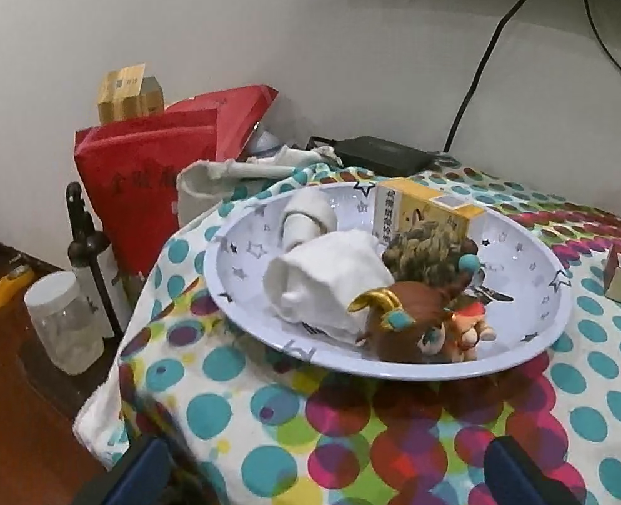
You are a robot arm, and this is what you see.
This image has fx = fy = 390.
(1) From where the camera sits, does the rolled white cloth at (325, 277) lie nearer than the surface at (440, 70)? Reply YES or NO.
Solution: YES.
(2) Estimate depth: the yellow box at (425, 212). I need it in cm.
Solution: About 26.9 centimeters.
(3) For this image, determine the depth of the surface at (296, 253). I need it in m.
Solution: About 0.212 meters.
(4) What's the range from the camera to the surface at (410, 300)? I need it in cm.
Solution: About 17.4 centimeters.
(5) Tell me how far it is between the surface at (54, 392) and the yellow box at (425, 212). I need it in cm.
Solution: About 43.9 centimeters.
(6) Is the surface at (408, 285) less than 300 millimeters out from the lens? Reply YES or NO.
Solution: YES.
